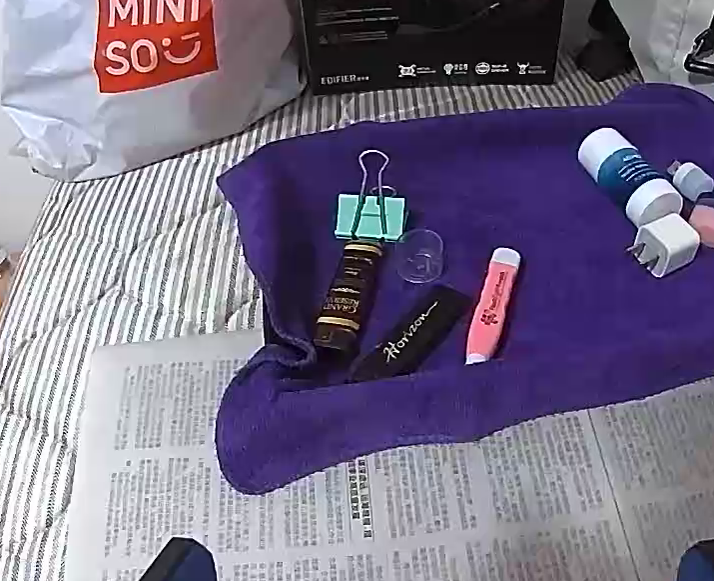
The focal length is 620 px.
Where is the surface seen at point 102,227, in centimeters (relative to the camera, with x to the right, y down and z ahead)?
(-19.1, -5.1, 43.2)

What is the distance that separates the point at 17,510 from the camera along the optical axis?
28.5 cm

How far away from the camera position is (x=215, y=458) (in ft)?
0.962

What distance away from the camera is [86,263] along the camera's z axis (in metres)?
0.408

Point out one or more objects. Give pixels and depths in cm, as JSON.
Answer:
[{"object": "green binder clip", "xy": [369, 215], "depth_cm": 37.4}]

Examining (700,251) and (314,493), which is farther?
(700,251)

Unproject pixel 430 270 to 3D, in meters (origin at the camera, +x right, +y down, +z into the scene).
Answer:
(0.042, -0.012, 0.354)

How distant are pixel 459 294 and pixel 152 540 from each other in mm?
204

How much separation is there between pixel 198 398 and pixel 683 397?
0.258m

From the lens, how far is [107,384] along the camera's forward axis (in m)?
0.328

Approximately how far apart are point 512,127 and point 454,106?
0.290ft

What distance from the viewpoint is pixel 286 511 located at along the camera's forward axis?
0.889 feet

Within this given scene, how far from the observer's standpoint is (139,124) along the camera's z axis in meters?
0.430

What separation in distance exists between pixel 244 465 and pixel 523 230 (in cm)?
21.9

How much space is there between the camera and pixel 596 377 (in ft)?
0.899

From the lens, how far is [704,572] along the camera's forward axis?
85mm

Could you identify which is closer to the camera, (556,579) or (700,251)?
(556,579)

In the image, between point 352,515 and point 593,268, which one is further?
point 593,268
